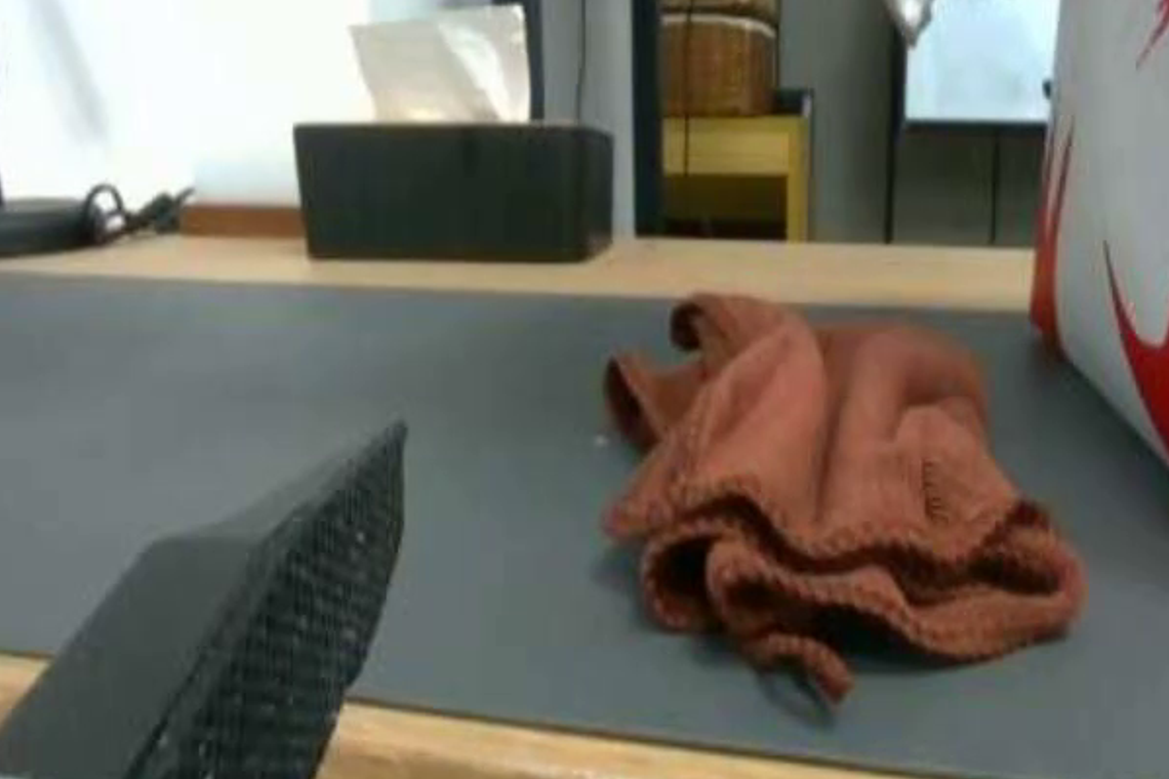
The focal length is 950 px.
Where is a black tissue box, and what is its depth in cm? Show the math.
Location: (385, 190)
Endpoints: (299, 192), (609, 192)
Span in the image = 609 - 299 = 310 px
Real span ≈ 23.9 cm
Depth = focal length * real span / span in the image = 950 * 23.9 / 310 = 73.2 cm
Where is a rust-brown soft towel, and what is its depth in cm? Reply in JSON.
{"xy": [822, 492], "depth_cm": 23.4}
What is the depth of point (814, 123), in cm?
270.7
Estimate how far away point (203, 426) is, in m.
0.362
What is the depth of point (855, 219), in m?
2.747
